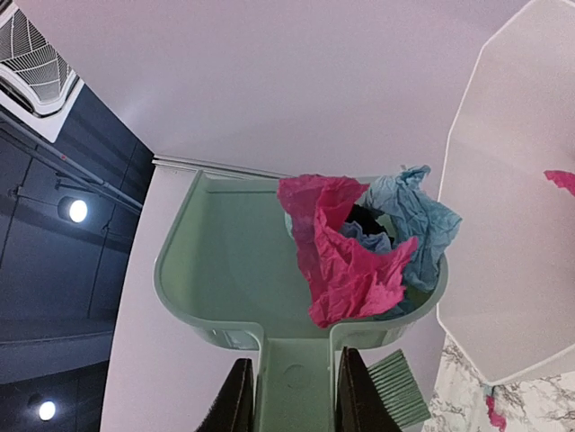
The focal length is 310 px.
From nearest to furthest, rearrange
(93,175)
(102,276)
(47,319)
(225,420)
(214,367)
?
(225,420) → (214,367) → (93,175) → (47,319) → (102,276)

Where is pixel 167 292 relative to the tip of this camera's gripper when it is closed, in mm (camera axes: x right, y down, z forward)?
(-50, -18, 32)

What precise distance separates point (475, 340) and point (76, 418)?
4460 mm

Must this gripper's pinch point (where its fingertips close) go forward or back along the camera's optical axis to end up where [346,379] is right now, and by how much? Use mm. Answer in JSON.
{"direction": "back", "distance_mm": 17}

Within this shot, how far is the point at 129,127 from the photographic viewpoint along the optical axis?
74.6cm

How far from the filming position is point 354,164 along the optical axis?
0.712 meters

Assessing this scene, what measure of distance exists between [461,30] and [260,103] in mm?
372

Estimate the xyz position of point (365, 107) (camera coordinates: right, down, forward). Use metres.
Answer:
(0.144, -0.180, 0.493)

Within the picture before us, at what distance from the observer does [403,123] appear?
503 millimetres

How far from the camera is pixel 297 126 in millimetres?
607

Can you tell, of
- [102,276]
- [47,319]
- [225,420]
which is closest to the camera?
[225,420]

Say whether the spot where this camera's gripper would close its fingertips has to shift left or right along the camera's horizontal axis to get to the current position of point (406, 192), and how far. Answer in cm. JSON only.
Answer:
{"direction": "right", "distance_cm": 5.9}

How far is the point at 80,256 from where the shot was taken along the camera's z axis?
2822 millimetres

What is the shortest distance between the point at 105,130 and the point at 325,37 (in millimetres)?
3361

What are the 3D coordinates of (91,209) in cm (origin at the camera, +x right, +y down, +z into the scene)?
(-202.5, -4.9, 290.0)

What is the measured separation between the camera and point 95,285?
10.267 ft

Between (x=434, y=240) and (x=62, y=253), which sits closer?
(x=434, y=240)

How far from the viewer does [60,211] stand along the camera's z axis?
1.714 m

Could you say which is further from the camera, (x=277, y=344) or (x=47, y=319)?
(x=47, y=319)

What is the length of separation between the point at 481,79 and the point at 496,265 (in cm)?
15.2

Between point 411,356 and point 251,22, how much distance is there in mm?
838

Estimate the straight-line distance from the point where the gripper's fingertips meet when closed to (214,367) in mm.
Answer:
794

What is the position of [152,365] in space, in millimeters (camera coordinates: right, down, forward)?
(-374, 443, 780)

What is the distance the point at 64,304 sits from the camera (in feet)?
8.529

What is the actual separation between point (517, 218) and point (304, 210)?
0.213m

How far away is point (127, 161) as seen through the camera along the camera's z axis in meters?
3.461

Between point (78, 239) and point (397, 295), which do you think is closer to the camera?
point (397, 295)
